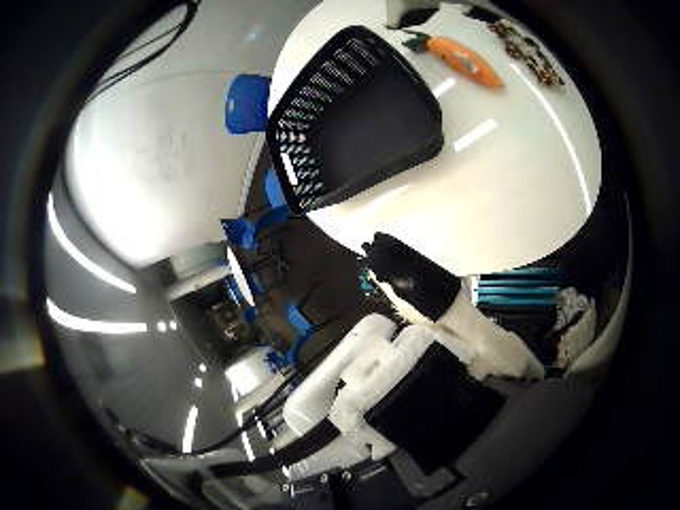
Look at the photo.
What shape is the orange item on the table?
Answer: long and tapered
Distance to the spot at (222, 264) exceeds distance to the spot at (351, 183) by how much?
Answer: Approximately 4.68m.
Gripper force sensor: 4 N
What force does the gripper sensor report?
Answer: 4 N
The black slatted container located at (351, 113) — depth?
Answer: Approximately 0.32m.
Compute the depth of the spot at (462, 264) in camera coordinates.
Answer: Approximately 0.27m.
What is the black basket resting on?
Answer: a white table
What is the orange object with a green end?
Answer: It looks like a carrot.
